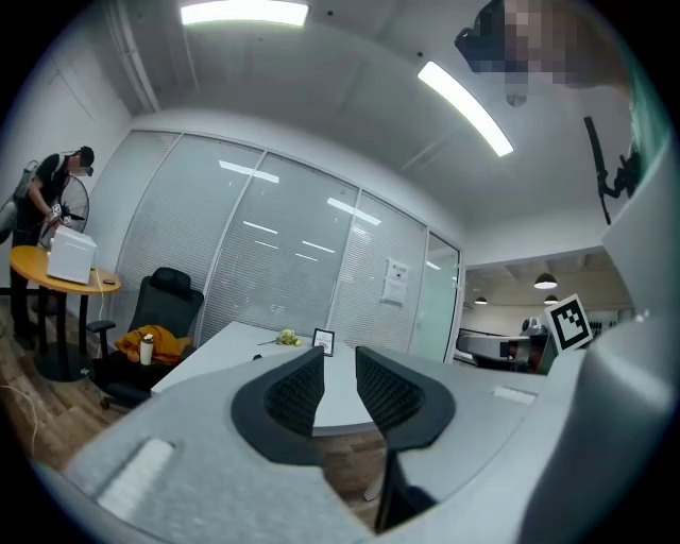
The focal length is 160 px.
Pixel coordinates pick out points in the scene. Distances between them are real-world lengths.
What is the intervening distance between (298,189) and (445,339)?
294.6 cm

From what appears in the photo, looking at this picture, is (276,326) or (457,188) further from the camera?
(457,188)

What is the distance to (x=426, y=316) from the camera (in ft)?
6.635

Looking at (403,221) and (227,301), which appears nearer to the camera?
(227,301)

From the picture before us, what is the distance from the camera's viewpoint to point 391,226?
6.178ft

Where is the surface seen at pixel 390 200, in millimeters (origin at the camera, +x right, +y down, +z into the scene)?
(653, -899, 1914)

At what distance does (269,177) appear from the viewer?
1392mm

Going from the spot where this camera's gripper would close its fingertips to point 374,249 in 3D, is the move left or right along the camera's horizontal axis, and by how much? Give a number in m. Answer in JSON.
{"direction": "right", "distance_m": 0.381}

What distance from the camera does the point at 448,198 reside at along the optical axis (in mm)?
2394

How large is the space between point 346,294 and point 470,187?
2585 mm

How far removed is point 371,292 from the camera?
1680 mm

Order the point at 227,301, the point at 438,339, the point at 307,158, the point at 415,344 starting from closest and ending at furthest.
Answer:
the point at 227,301, the point at 307,158, the point at 415,344, the point at 438,339

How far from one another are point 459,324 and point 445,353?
52.7cm

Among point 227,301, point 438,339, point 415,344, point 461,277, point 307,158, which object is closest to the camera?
point 227,301

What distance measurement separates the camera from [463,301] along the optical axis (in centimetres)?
235.1

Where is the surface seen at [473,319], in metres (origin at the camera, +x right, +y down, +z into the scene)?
(4.343, 1.600, 4.208)

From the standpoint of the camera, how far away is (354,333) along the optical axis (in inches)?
61.42

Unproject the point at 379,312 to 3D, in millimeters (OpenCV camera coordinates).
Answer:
(441, 470, 1696)

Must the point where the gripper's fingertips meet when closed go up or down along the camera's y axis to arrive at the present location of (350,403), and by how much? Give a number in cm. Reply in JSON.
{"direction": "down", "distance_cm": 47.0}

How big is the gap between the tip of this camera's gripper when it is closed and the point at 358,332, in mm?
1593

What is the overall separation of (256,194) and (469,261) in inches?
130.88

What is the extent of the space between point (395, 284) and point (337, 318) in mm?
802

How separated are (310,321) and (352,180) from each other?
1625mm

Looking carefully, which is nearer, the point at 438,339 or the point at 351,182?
the point at 351,182

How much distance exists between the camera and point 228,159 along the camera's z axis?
1.241m

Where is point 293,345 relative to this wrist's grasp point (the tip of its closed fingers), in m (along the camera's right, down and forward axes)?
(-0.332, 0.484, 0.943)

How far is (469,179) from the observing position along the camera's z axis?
6.055ft
